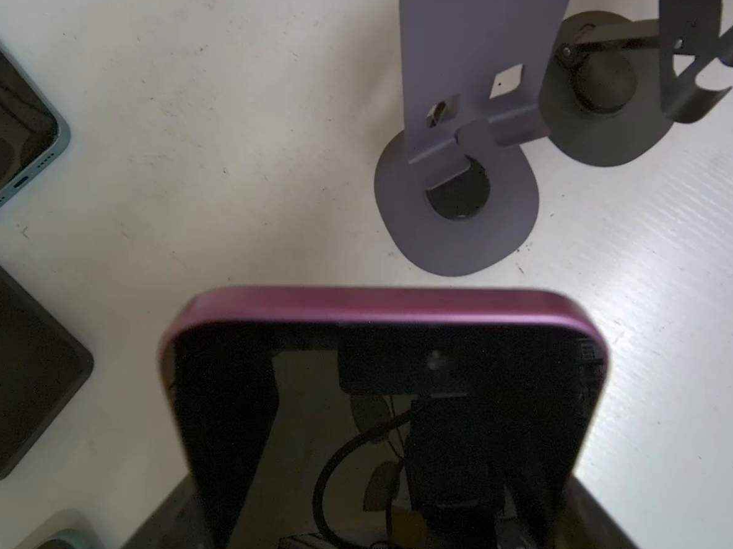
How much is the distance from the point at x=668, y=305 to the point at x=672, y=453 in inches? 2.6
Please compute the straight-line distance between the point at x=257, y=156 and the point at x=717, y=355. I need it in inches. 9.9
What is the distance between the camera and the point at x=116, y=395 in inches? 8.3
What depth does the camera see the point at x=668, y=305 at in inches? 8.0
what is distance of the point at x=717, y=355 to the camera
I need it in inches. 7.9
